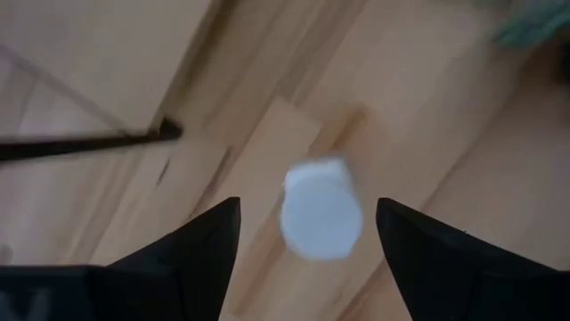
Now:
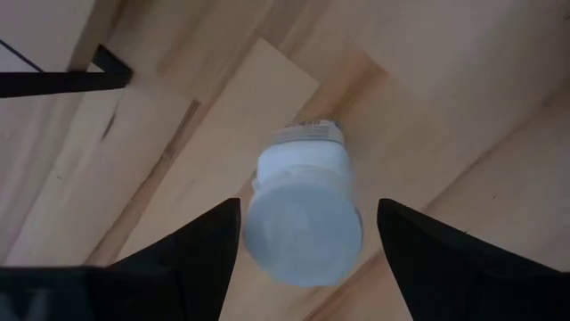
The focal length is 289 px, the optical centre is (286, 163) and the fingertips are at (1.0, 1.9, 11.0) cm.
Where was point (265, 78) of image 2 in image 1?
[282, 124]
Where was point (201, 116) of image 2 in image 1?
[234, 159]
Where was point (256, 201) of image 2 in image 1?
[284, 214]
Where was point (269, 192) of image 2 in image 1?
[295, 195]
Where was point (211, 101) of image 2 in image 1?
[242, 146]
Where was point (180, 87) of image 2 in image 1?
[219, 137]
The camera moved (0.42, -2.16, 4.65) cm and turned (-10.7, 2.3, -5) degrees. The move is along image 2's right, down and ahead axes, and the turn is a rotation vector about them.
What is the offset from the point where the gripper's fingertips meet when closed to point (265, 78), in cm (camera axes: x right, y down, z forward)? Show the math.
Match in image 1: (282, 124)
Lens distortion: small, but the parallax is too slight for a reliable depth
Depth by eye ≈ 16.1 cm
Right of the camera = (x - centre x) · depth / focal length = (265 - 286) · 16.1 / 289 = -1.2 cm
Down from the camera = (y - centre y) · depth / focal length = (78 - 163) · 16.1 / 289 = -4.7 cm
From the fingertips = (right, down, depth) - fingertips = (-1.2, -4.7, 16.1) - (1.0, 1.9, 11.0) = (-2.2, -6.6, 5.1) cm
Between the fingers? no
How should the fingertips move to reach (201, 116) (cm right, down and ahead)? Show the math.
Match in image 1: (234, 159)
Lens distortion: small
With the camera's turn undone = (234, 159) rotated by (10.7, -2.3, 5) degrees = (224, 99)
Parallax in x = 224 - 201 = 23 px
Pixels from centre = 224 - 286 = -62 px
Depth = (focal length · move right - pixels from centre · move ahead) / parallax = (289 · 0.42 - (-62) · 4.65) / 23 = (121.38 - (-288.3)) / 23 = 409.68 / 23 = 17.8 cm
Right of the camera = (x - centre x) · depth / focal length = (201 - 286) · 17.8 / 289 = -5.2 cm
Down from the camera = (y - centre y) · depth / focal length = (116 - 163) · 17.8 / 289 = -2.9 cm
From the fingertips = (right, down, depth) - fingertips = (-5.2, -2.9, 17.8) - (1.0, 1.9, 11.0) = (-6.2, -4.8, 6.8) cm
Between the fingers? no
